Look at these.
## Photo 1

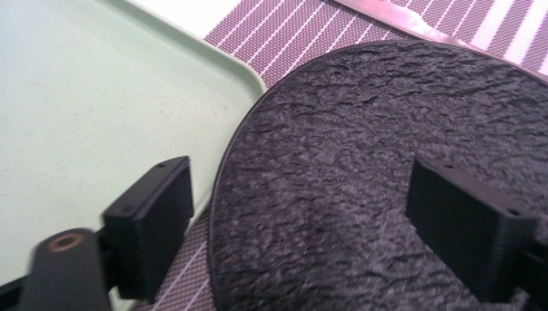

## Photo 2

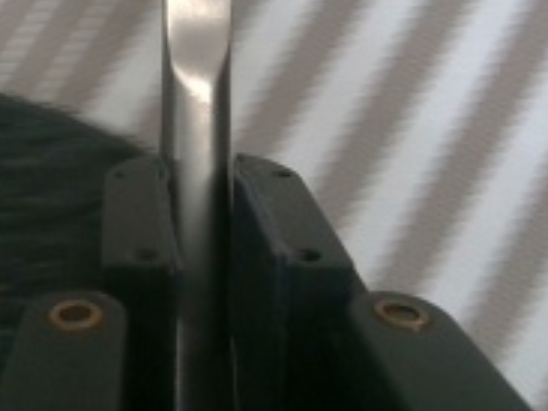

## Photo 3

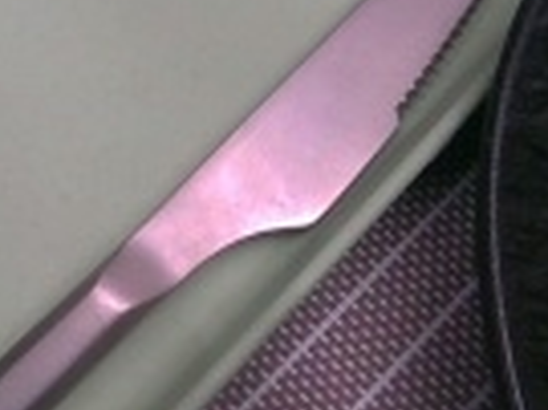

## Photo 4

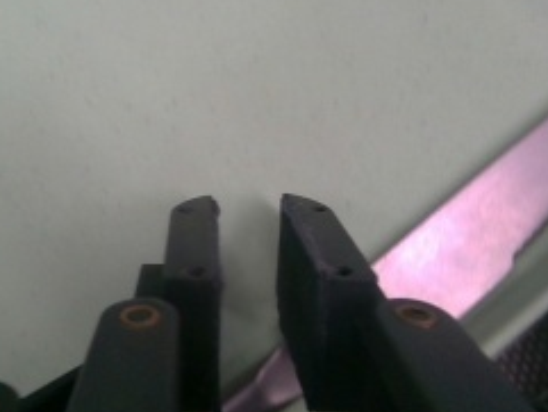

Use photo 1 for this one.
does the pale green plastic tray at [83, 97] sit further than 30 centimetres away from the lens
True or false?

False.

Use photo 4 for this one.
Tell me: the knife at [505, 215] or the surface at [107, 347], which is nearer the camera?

The surface at [107, 347].

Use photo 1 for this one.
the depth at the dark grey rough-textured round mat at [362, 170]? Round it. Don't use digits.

Fifteen centimetres.

